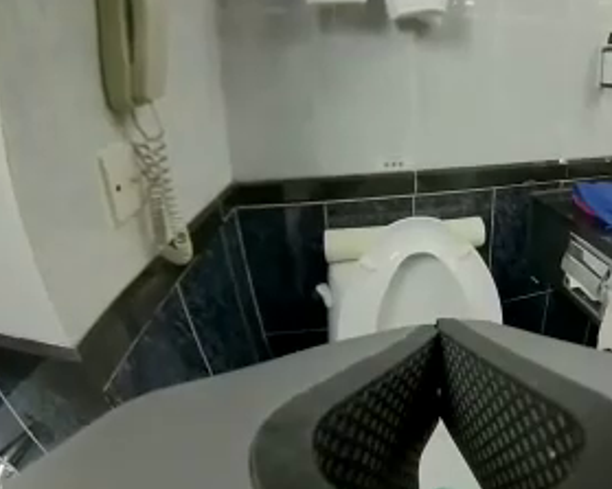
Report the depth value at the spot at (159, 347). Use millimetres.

527 millimetres

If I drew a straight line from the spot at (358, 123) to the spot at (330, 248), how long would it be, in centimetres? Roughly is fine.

31 centimetres

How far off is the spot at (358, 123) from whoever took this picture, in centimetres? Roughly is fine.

76 centimetres

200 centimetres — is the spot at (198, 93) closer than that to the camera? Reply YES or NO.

YES

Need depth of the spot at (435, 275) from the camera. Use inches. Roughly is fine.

26 inches

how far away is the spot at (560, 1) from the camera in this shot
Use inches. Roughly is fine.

21 inches

